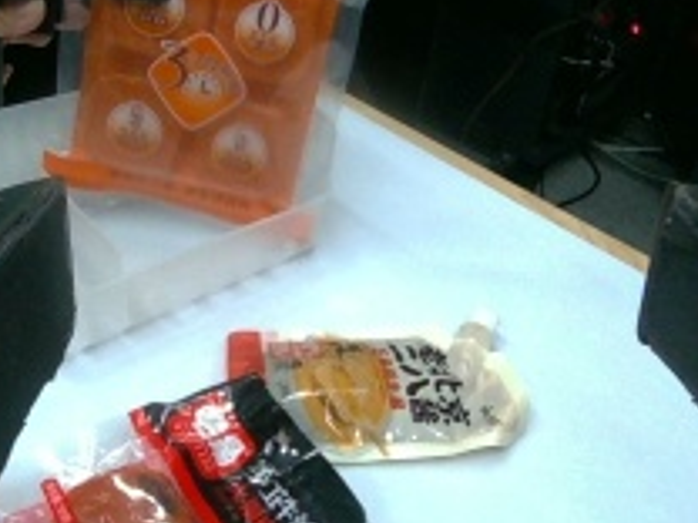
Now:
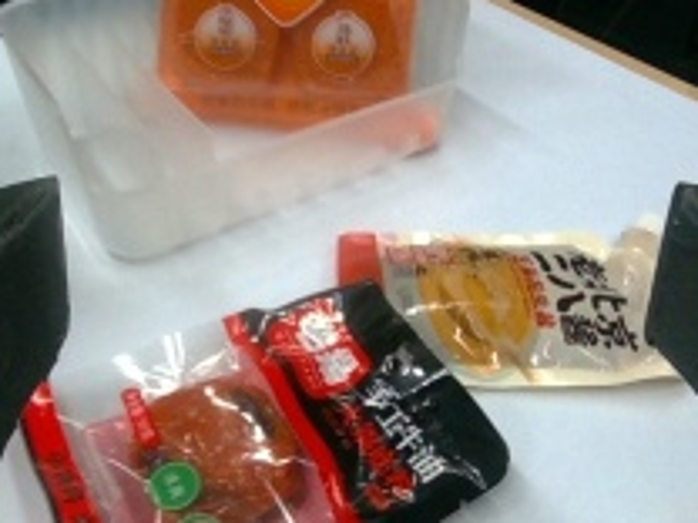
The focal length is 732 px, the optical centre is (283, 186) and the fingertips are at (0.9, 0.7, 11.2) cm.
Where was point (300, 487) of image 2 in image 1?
out of view
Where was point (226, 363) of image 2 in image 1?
[132, 452]
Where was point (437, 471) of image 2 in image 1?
out of view
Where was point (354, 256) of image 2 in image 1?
[241, 352]
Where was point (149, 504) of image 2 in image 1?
out of view
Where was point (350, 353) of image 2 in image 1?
[238, 438]
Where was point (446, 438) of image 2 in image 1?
[316, 508]
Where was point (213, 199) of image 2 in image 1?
[120, 302]
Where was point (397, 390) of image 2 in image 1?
[277, 468]
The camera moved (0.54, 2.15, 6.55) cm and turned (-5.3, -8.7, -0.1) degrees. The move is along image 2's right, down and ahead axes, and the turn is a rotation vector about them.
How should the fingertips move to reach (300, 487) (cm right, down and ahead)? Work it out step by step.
Same point in image 1: out of view, so can't triangulate
Estimated depth ≈ 25.1 cm
Right of the camera = (x - centre x) * depth / focal length = (300 - 283) * 25.1 / 732 = 0.6 cm
Down from the camera = (y - centre y) * depth / focal length = (487 - 186) * 25.1 / 732 = 10.3 cm
From the fingertips = (right, down, depth) - fingertips = (0.6, 10.3, 25.1) - (0.9, 0.7, 11.2) = (-0.3, 9.6, 13.9) cm
Between the fingers? no
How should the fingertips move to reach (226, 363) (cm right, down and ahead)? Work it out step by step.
Same point in image 1: (132, 452)
Lens distortion: small
Without the rotation = (132, 452) rotated by (5.3, 8.7, 0.1) degrees = (247, 373)
Parallax in x = 247 - 226 = 21 px
Pixels from centre = 247 - 283 = -36 px
Depth = (focal length * move right - pixels from centre * move ahead) / parallax = (732 * 0.54 - (-36) * 6.55) / 21 = (395.28 - (-235.8)) / 21 = 631.08 / 21 = 30.1 cm
Right of the camera = (x - centre x) * depth / focal length = (226 - 283) * 30.1 / 732 = -2.3 cm
Down from the camera = (y - centre y) * depth / focal length = (363 - 186) * 30.1 / 732 = 7.3 cm
From the fingertips = (right, down, depth) - fingertips = (-2.3, 7.3, 30.1) - (0.9, 0.7, 11.2) = (-3.2, 6.6, 18.9) cm
Between the fingers? no
